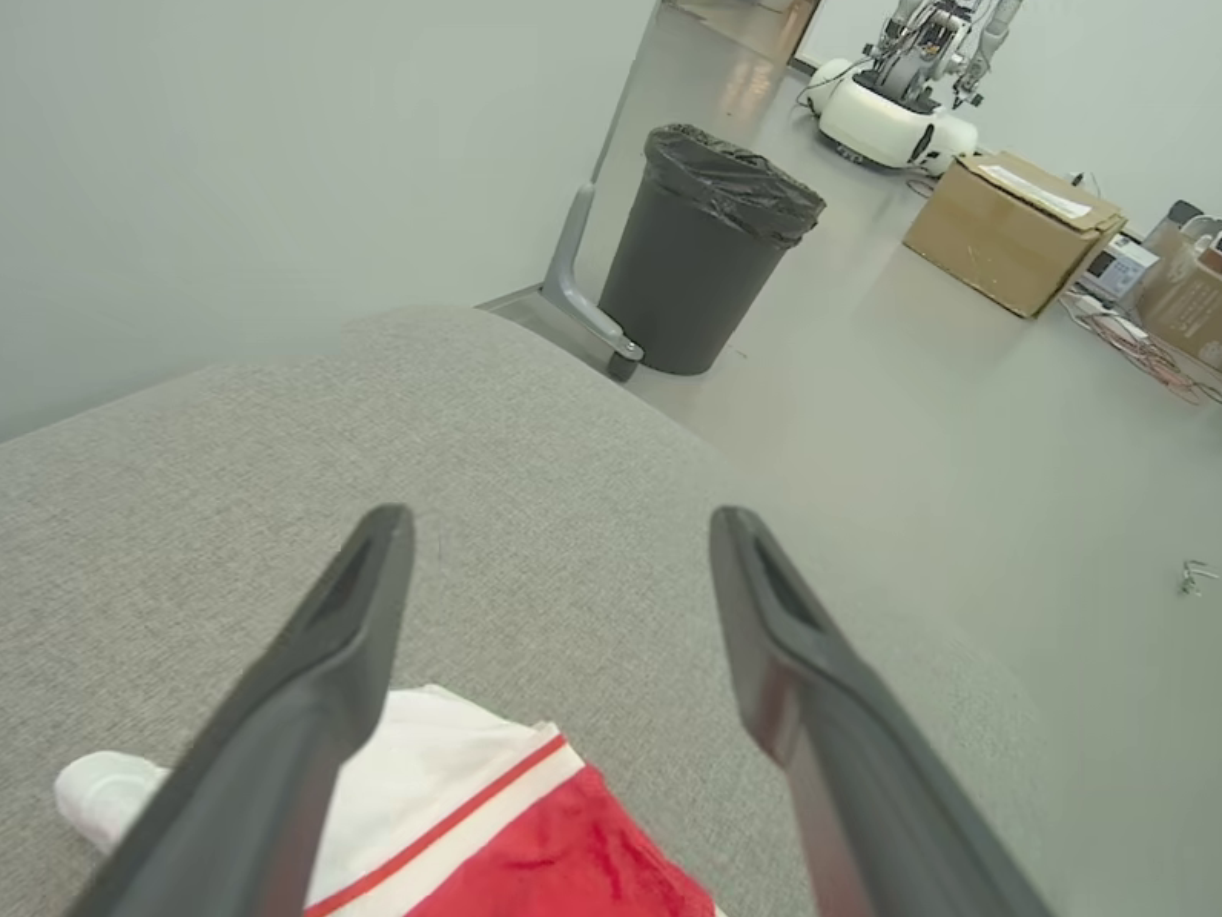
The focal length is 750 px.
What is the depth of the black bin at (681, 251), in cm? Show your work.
Real size ≈ 32.8 cm
Endpoints: (627, 332), (750, 152)
Size in pixels = √((750 − 627)² + (332 − 152)²) = 218 px
Depth = focal length × real size / size in pixels = 750 × 32.8 / 218 = 112.8 cm
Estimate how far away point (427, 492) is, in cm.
37.2
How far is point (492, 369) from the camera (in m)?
0.482
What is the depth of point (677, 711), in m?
0.320
